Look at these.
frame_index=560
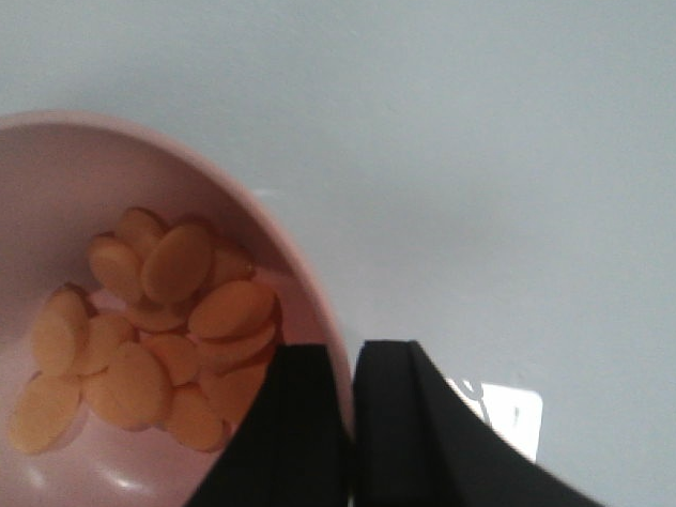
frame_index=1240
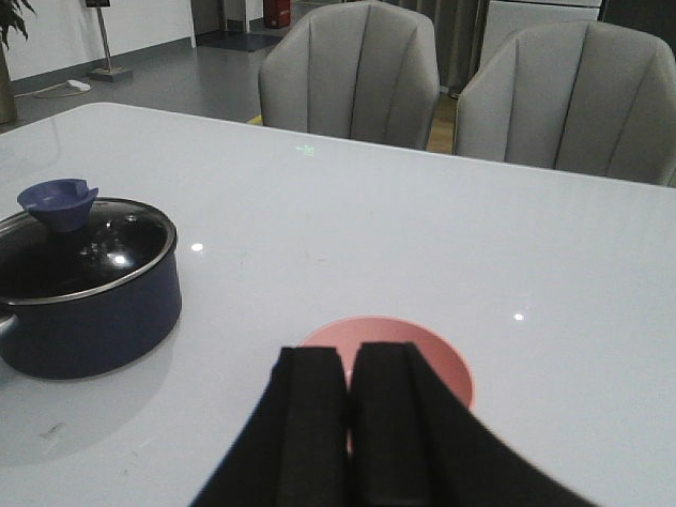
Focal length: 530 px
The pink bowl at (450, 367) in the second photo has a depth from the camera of 0.404 metres.
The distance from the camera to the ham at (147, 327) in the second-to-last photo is 0.155 metres.
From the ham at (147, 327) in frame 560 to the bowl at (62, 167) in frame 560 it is 0.052 metres.
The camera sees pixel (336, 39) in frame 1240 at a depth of 1.346 metres.
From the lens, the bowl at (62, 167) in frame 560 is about 0.125 metres away.
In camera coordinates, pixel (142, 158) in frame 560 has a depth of 0.128 metres.
